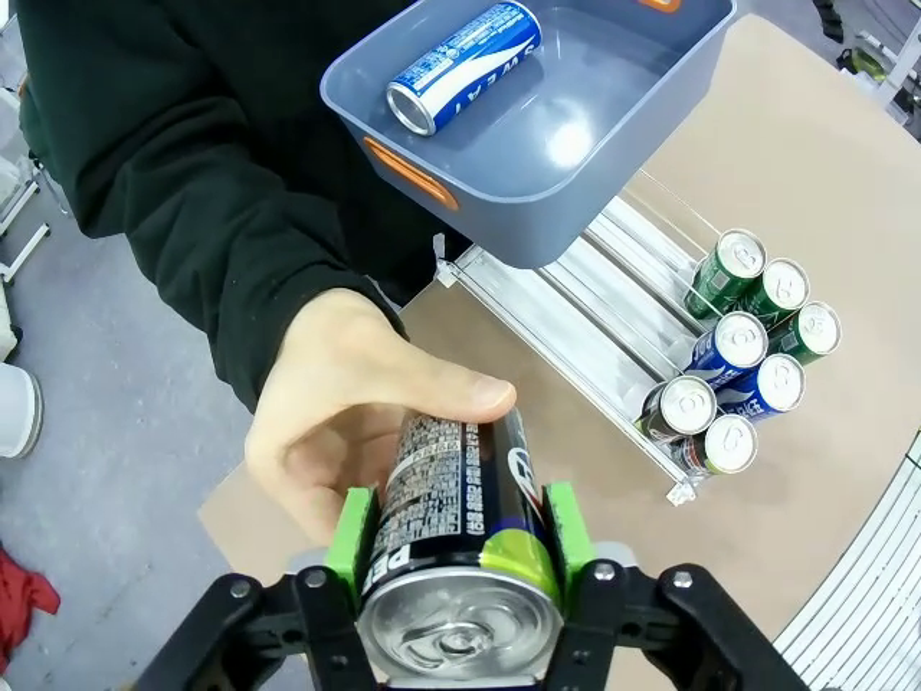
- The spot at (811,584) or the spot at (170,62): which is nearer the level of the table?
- the spot at (811,584)
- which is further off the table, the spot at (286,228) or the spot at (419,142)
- the spot at (286,228)
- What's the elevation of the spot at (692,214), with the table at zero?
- roughly 0.000 m
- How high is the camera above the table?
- roughly 0.568 m
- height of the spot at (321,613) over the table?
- roughly 0.471 m
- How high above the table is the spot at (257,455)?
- roughly 0.383 m
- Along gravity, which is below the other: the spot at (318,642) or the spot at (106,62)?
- the spot at (106,62)
